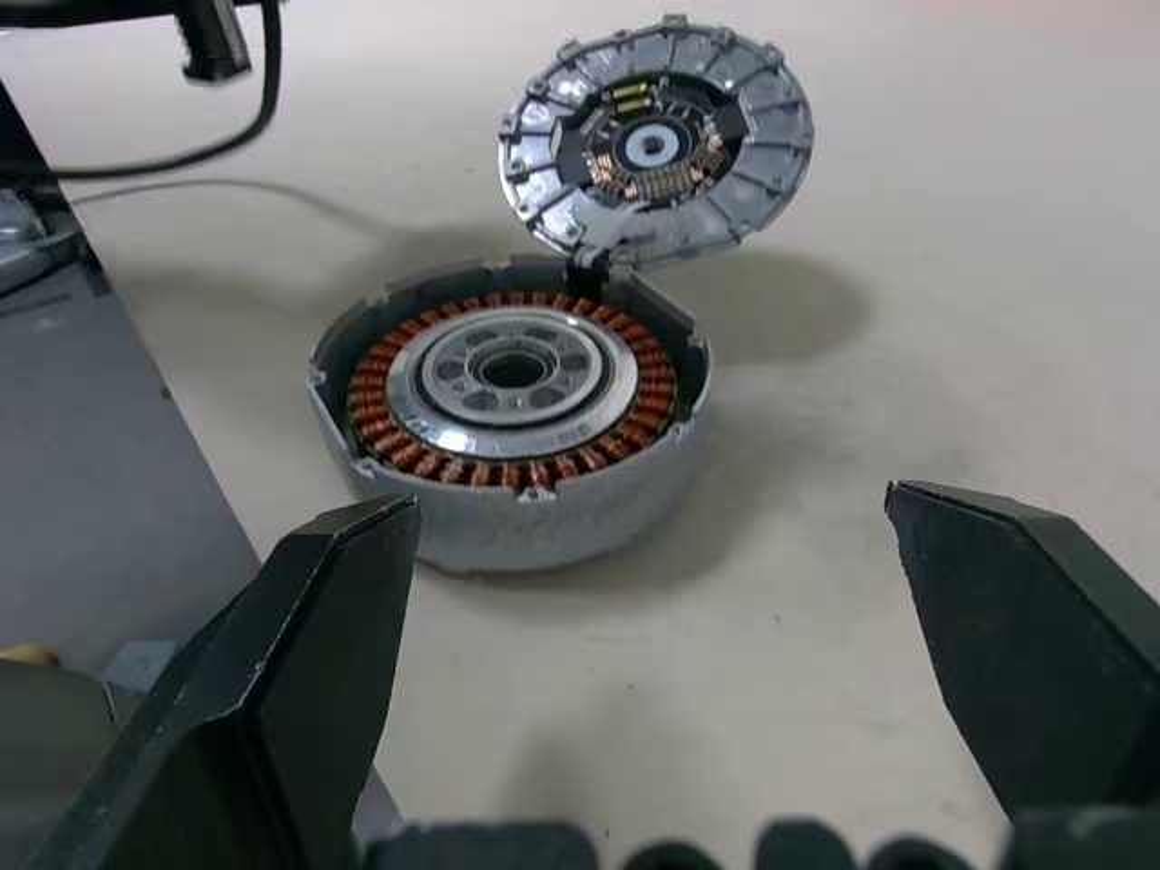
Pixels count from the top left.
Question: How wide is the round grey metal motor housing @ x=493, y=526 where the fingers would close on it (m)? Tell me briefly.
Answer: The estimated width of the round grey metal motor housing @ x=493, y=526 is 0.084 m.

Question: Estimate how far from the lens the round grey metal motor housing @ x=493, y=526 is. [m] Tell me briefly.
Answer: The distance between the lens and the round grey metal motor housing @ x=493, y=526 is 0.137 m.

